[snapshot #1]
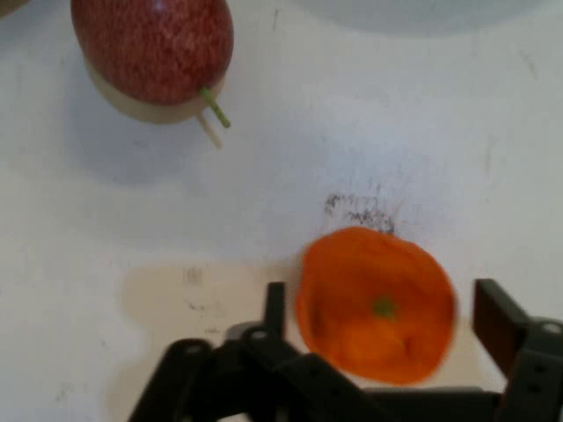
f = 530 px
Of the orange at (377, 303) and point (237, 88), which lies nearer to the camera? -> Looks like the orange at (377, 303).
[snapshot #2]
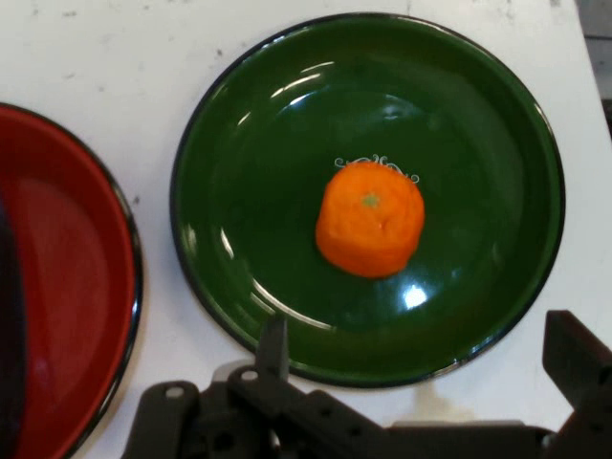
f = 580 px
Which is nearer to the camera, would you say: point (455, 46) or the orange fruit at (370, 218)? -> The orange fruit at (370, 218) sits closer.
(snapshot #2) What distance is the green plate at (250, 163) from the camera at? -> Around 37.4 cm.
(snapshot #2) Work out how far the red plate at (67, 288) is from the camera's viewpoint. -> It's 35.9 cm away.
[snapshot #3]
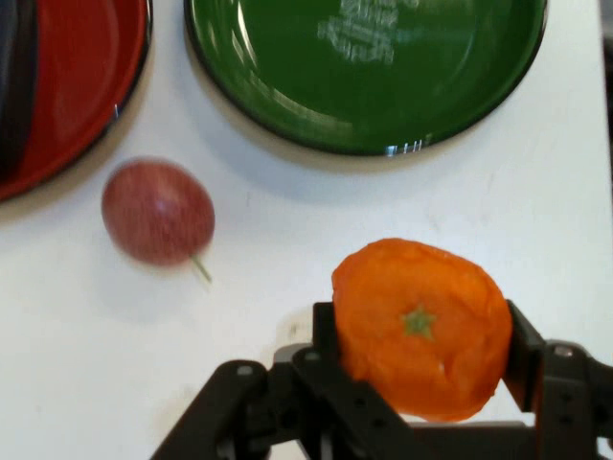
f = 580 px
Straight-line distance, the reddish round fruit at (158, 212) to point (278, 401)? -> About 20.0 cm apart.
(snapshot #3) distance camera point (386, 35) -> Roughly 38.8 cm from the viewpoint.
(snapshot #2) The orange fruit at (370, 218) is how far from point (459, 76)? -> Close to 12.5 cm.
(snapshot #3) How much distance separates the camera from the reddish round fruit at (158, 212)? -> Roughly 30.9 cm.
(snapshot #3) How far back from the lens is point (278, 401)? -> Maybe 12.8 cm.
